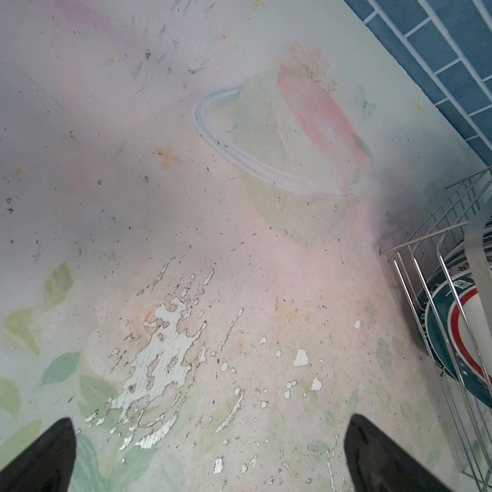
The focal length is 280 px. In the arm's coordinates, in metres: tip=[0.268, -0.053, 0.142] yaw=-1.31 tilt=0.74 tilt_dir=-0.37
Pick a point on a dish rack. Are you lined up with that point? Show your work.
Dish rack: pixel (484, 281)
Spot straight below the gripper: (122, 360)
Offset right in the image ~ 0.307 m
Offset up in the image ~ 0.057 m
Image right, in the arm's axes = (cos(yaw), sin(yaw)) = (cos(-1.31), sin(-1.31)) = (0.258, -0.966)
Image up, in the arm's axes = (-sin(yaw), cos(yaw)) = (0.966, 0.258)
Move = offset right * image right + offset up * image up = 0.307 * (0.258, -0.966) + 0.057 * (0.966, 0.258) = (0.134, -0.282) m
New position = tip + move = (0.268, -0.053) + (0.134, -0.282) = (0.402, -0.335) m
Length of the move = sqrt(0.134**2 + (-0.282)**2) = 0.312 m
Lined up (within 0.02 m)? 0.312 >= 0.02, so no
